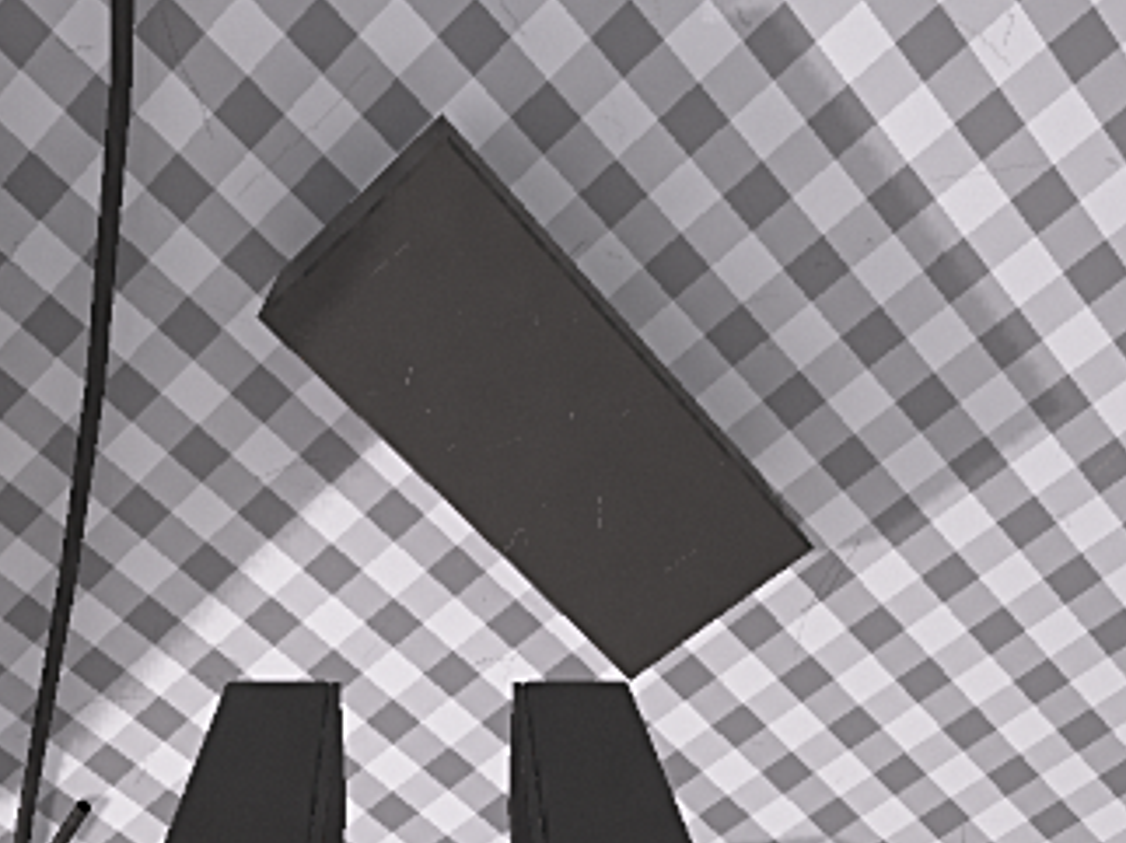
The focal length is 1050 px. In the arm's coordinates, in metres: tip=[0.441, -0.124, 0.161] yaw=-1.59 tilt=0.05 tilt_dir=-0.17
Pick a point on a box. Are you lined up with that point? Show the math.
Box: at (529, 404)
Spot straight below the gripper: (421, 428)
Error right in the image ≈ 0.017 m
Error up in the image ≈ 0.004 m
Image right, in the arm's axes = (cos(yaw), sin(yaw)) = (cos(-1.59), sin(-1.59)) = (-0.019, -1.000)
Image up, in the arm's axes = (-sin(yaw), cos(yaw)) = (1.000, -0.019)
Move = error right · image right + error up · image up = 0.017 · (-0.019, -1.000) + 0.004 · (1.000, -0.019) = (0.004, -0.017) m
Target = tip + move = (0.441, -0.124) + (0.004, -0.017) = (0.445, -0.141) m
Distance to move = √(0.004² + (-0.017)²) = 0.017 m
Lined up (within 0.02 m)? 0.017 < 0.02, so yes
